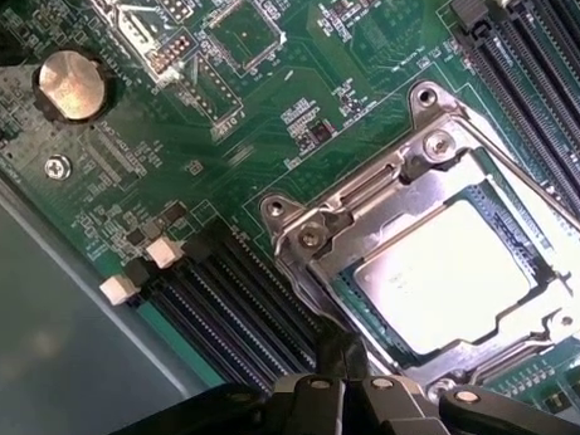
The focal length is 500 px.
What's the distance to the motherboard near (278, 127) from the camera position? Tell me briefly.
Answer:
14.7 centimeters, roughly.
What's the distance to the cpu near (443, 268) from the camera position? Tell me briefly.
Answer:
14.9 centimeters, roughly.
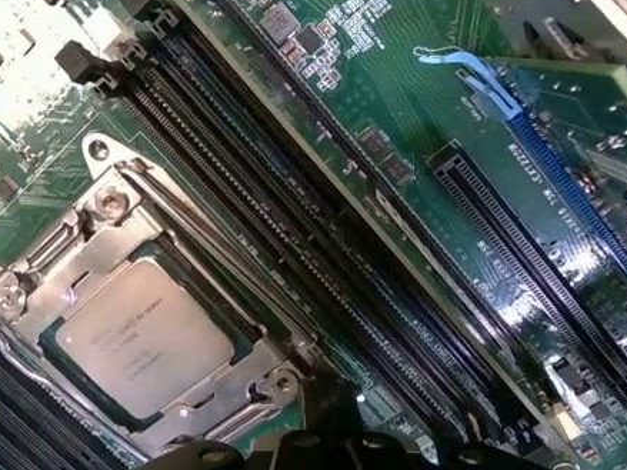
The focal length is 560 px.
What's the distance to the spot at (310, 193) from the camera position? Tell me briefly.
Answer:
14.3 centimeters, roughly.
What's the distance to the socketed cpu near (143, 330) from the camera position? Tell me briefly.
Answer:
15.6 centimeters, roughly.
